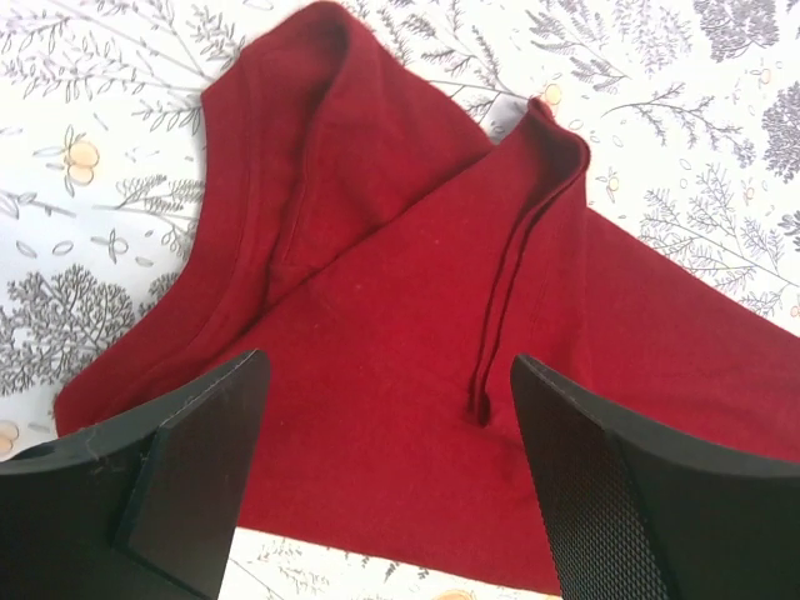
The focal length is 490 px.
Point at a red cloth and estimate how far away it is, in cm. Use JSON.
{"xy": [393, 253], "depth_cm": 22.3}
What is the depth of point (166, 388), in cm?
20.3
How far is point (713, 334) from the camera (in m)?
0.320
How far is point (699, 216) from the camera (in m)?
0.307
